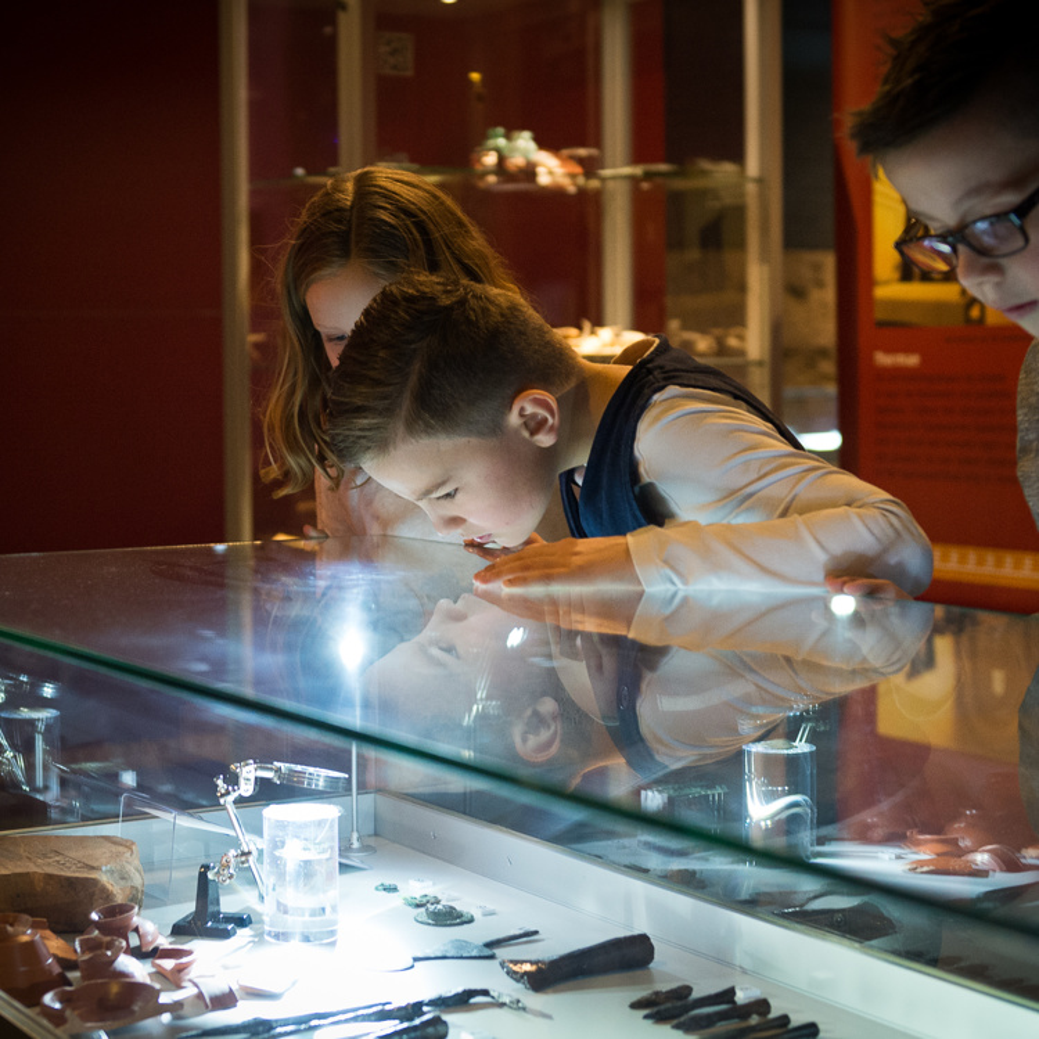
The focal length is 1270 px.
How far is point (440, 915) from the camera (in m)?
1.141
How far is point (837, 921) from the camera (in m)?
0.907
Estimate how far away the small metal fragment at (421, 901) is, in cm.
116.9
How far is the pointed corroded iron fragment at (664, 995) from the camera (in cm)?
97.0
